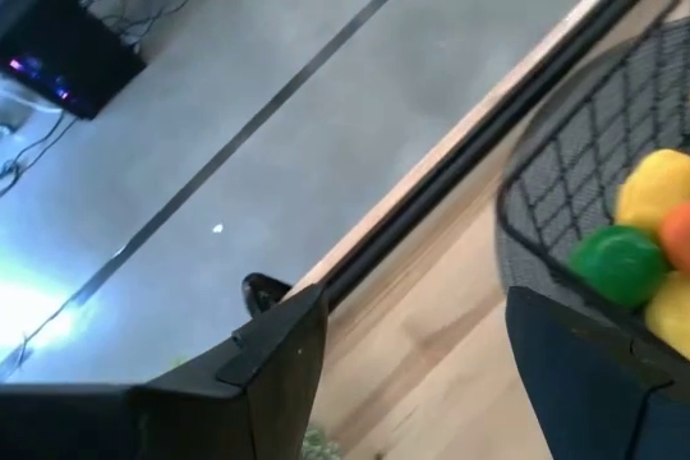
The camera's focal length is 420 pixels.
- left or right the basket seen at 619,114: Right.
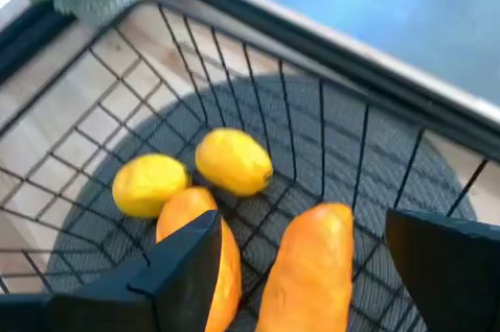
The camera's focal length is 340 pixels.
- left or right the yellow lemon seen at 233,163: Left.
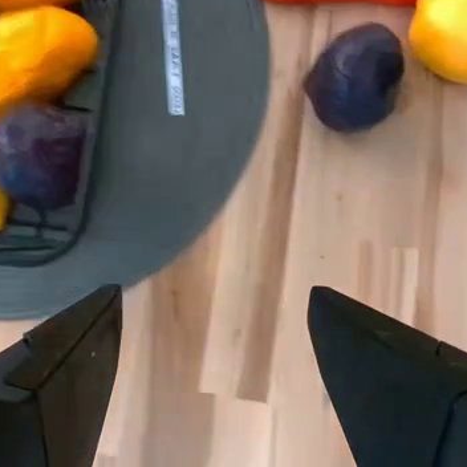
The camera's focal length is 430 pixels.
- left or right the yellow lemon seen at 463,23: Right.
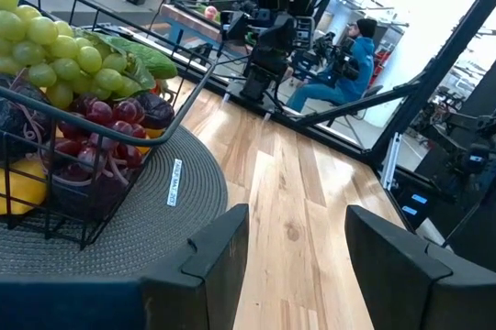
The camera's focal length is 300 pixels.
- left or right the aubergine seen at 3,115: Left.
